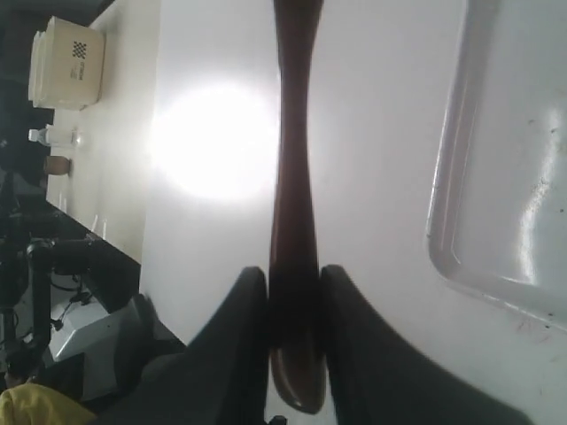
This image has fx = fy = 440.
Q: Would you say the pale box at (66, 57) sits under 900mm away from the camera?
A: Nope
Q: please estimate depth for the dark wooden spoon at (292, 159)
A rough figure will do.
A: It's roughly 114mm from the lens.
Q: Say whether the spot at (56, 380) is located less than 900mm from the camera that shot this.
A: Nope
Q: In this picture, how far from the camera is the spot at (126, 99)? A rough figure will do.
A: Estimated at 1154mm.
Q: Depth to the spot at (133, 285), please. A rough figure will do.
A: Approximately 1079mm.
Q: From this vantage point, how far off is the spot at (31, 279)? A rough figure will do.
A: 1160mm from the camera.
